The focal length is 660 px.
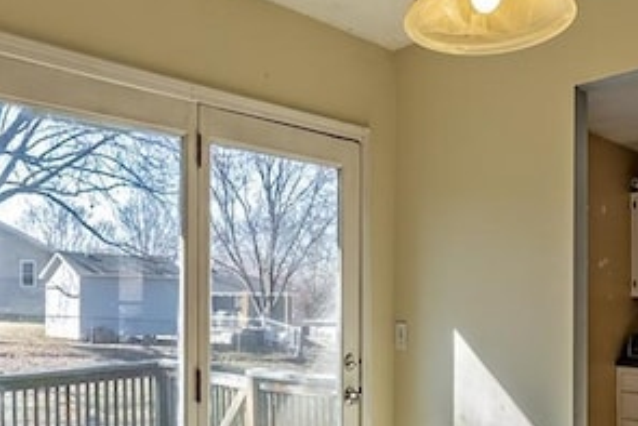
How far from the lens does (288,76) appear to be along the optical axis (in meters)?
2.79

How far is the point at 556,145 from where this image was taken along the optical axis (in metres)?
2.48

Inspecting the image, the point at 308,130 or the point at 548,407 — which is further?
the point at 308,130

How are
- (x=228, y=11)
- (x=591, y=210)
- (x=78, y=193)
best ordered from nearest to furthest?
(x=78, y=193) < (x=228, y=11) < (x=591, y=210)

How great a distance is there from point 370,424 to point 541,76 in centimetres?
166

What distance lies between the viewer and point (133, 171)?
232cm

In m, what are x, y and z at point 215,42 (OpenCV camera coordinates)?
(-0.37, -0.63, 2.56)

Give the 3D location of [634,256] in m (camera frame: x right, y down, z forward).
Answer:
(2.31, 0.32, 4.60)

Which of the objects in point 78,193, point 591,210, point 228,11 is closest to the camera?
point 78,193

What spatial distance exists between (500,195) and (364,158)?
663 millimetres

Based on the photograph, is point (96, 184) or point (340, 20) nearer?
point (96, 184)

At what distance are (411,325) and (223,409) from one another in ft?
3.18

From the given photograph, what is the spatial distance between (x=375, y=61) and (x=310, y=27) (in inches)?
15.6

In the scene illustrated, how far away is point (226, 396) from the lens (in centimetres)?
249

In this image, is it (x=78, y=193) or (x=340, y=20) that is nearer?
(x=78, y=193)

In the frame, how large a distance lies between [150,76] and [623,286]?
371cm

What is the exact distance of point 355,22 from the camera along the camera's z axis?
2902 mm

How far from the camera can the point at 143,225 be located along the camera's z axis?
7.61 feet

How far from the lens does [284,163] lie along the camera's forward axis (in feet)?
9.11

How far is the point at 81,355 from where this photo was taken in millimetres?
2143

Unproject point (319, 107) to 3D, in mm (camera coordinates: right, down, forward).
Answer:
(11, -446, 2880)

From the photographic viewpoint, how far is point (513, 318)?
256 centimetres

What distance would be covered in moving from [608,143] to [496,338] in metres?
2.51
